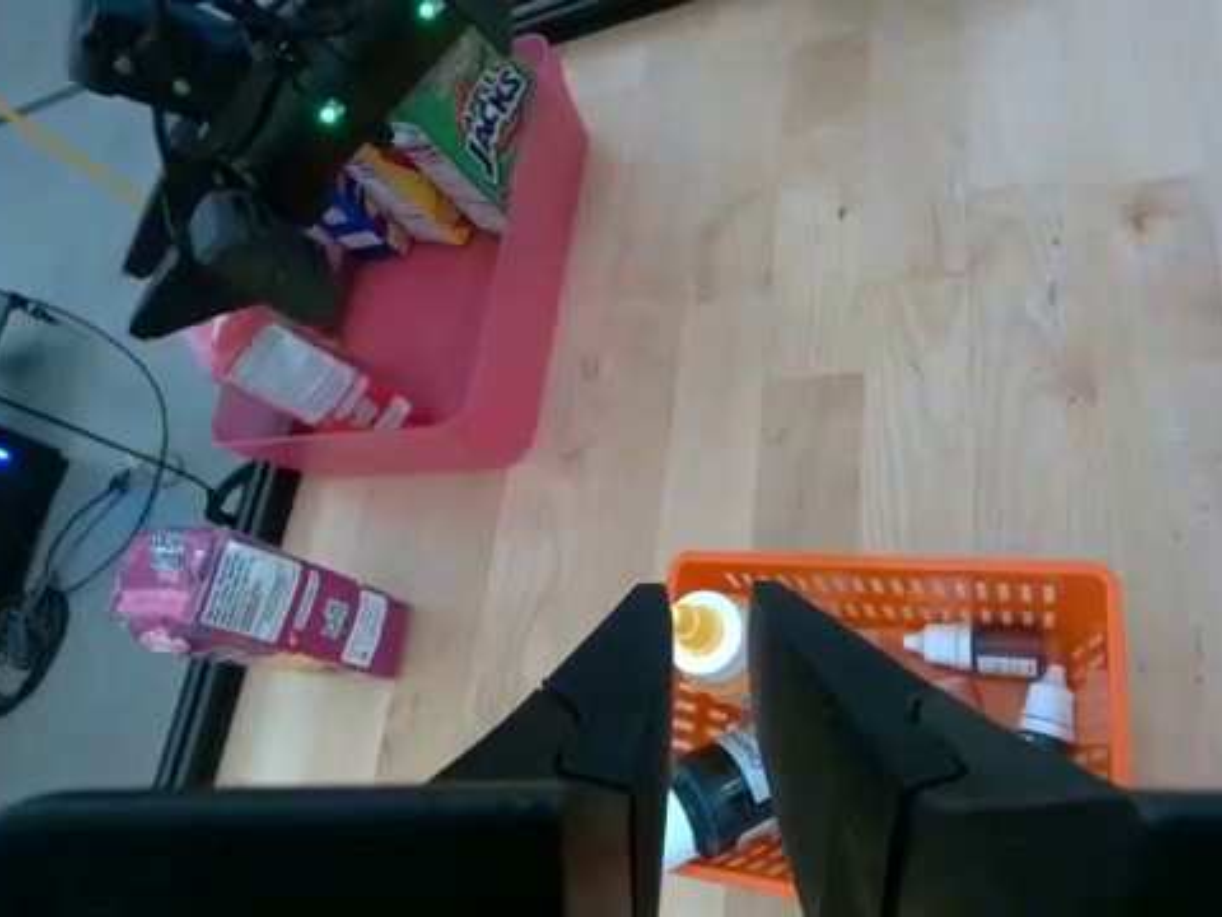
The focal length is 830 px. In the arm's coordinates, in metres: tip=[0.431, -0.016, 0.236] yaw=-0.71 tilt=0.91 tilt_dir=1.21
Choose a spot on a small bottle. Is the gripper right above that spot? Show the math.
Small bottle: at (304, 378)
Spot straight below the gripper: (914, 796)
Offset right in the picture ≈ -0.255 m
Offset up in the picture ≈ 0.199 m
Picture right, in the arm's axes = (cos(yaw), sin(yaw)) = (cos(-0.71), sin(-0.71)) = (0.758, -0.652)
Picture up, in the arm's axes = (-sin(yaw), cos(yaw)) = (0.652, 0.758)
Move = offset right × picture right + offset up × picture up = -0.255 × (0.758, -0.652) + 0.199 × (0.652, 0.758) = (-0.064, 0.317) m
Target = tip + move = (0.431, -0.016) + (-0.064, 0.317) = (0.367, 0.301) m
Distance to move = √((-0.064)² + 0.317²) = 0.323 m
Lined up (within 0.02 m)? 0.323 ≥ 0.02, so no
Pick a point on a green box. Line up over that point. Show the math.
Green box: at (472, 108)
Spot straight below the gripper: (914, 796)
Offset right in the picture ≈ -0.163 m
Offset up in the picture ≈ 0.340 m
Picture right, in the arm's axes = (cos(yaw), sin(yaw)) = (cos(-0.71), sin(-0.71)) = (0.758, -0.652)
Picture up, in the arm's axes = (-sin(yaw), cos(yaw)) = (0.652, 0.758)
Move = offset right × picture right + offset up × picture up = -0.163 × (0.758, -0.652) + 0.340 × (0.652, 0.758) = (0.098, 0.364) m
Target = tip + move = (0.431, -0.016) + (0.098, 0.364) = (0.529, 0.348) m
Distance to move = √(0.098² + 0.364²) = 0.377 m
Lined up before the move (within 0.02 m)? 0.377 ≥ 0.02, so no
